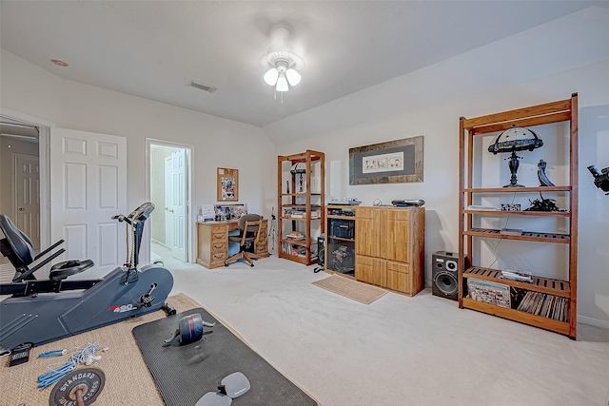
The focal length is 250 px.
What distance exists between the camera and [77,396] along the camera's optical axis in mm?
954

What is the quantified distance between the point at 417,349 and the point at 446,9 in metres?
2.78

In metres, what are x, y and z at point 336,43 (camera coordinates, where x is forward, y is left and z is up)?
(2.51, -0.32, 1.61)

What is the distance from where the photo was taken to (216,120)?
4914 mm

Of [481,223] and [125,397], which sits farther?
[481,223]

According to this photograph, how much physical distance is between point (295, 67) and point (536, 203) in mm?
2857

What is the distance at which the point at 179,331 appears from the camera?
1373 millimetres

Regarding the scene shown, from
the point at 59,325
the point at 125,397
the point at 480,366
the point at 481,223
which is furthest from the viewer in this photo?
the point at 481,223

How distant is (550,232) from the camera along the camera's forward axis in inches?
102

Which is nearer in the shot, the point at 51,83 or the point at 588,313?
the point at 588,313

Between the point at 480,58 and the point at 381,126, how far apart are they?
1.51 m

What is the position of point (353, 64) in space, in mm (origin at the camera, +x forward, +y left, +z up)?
(2932, -574, 1627)

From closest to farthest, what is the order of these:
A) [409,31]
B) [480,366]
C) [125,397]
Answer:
[125,397]
[480,366]
[409,31]

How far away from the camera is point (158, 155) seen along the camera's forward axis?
620cm

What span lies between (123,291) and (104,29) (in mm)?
2402

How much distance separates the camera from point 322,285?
11.4 feet

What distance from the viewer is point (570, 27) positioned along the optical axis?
220 centimetres

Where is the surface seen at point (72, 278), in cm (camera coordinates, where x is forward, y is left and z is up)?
(347, 321, -104)

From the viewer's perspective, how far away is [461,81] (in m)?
3.00

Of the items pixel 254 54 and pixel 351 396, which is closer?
pixel 351 396

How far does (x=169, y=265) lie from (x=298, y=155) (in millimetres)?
3059

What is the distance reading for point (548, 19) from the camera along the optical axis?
218cm

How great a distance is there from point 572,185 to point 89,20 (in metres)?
4.44
